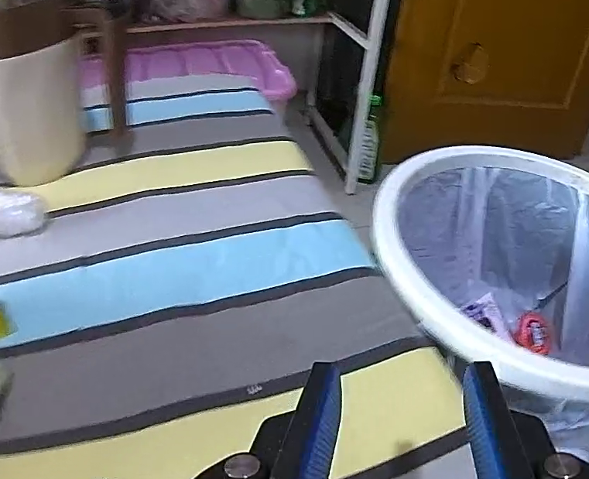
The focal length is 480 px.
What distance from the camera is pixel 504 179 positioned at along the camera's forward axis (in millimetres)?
373

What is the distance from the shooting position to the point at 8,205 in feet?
0.822

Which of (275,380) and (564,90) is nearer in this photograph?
(275,380)

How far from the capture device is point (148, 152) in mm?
340

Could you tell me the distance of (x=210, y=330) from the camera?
21.8cm

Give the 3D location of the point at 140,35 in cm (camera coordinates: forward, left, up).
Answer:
(109.8, 41.7, 51.0)

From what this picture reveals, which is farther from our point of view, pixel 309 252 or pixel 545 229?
pixel 545 229

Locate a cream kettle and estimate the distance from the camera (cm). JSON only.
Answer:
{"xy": [25, 74], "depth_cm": 25.3}

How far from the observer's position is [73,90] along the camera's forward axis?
0.292 meters

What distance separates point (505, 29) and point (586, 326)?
108.3 cm

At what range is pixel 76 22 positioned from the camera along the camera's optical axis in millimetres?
257

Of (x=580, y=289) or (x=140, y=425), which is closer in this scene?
(x=140, y=425)

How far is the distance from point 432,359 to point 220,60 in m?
0.988

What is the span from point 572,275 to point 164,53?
1025mm

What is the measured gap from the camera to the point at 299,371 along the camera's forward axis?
0.202 m

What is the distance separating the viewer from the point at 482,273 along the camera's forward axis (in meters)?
0.417

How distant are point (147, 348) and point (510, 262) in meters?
0.342

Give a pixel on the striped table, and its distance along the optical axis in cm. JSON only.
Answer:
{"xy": [196, 299], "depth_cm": 23.2}

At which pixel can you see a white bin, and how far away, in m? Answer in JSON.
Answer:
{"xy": [567, 368], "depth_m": 0.191}

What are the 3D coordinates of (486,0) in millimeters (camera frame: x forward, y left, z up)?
(1074, -475, 645)
